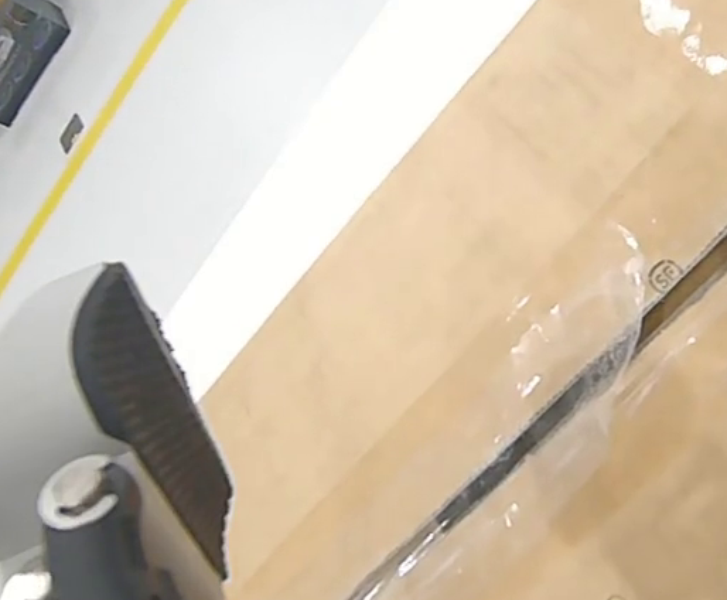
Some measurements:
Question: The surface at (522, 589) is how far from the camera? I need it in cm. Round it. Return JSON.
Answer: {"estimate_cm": 19}

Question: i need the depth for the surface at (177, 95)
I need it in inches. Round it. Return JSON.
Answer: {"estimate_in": 80}

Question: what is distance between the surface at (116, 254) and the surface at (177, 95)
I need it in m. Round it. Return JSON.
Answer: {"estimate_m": 0.48}

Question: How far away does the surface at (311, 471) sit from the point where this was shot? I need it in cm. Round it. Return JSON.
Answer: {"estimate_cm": 25}

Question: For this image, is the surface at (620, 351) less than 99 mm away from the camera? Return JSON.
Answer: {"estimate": false}

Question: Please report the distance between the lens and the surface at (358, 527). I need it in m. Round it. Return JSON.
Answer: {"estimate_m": 0.23}

